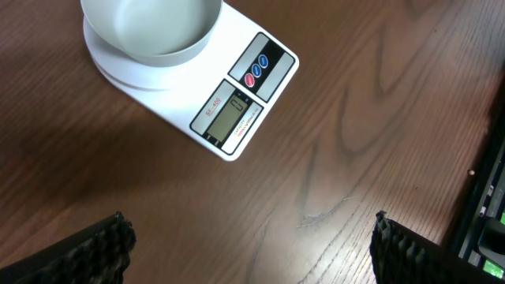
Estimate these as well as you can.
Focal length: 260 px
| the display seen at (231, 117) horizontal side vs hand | Left |
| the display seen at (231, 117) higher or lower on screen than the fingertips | Higher |
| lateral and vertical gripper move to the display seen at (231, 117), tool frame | Left: 0.026 m and down: 0.027 m |
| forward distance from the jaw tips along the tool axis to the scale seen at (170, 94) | 0.193 m |
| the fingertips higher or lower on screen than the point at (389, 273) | Higher |
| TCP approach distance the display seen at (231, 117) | 0.194 m |
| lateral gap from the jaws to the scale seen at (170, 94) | Left: 0.088 m |
